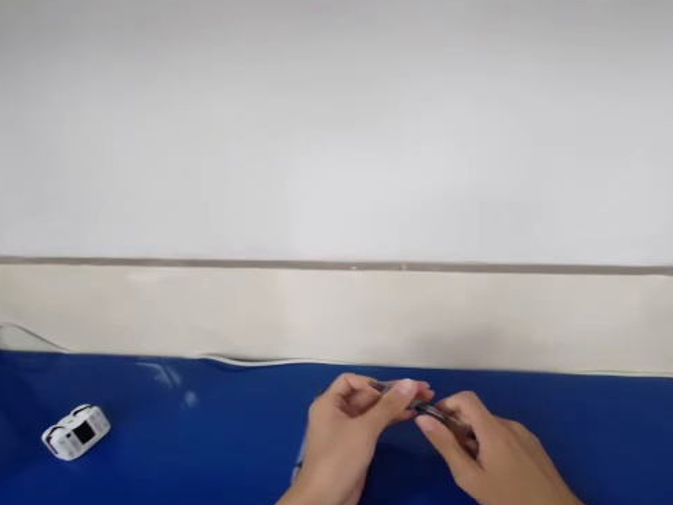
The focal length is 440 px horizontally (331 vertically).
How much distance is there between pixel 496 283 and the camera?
1.540 feet

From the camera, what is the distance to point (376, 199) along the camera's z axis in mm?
472

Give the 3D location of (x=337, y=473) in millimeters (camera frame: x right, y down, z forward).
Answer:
(2, 225, 345)

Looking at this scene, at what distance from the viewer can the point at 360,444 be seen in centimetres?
36.2

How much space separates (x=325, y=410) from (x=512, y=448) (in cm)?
16.0

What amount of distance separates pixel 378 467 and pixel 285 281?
26.9 centimetres

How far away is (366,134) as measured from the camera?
1.541 ft

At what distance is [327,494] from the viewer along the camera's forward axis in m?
0.335

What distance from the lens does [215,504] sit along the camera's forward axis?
2.002ft

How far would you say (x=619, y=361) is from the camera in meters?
0.513

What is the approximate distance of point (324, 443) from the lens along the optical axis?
0.367m

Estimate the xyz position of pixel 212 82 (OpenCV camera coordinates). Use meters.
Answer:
(-0.133, -0.244, 0.477)

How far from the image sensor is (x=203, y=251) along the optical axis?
1.677 feet

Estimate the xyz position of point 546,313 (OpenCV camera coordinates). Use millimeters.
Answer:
(236, 90, 485)
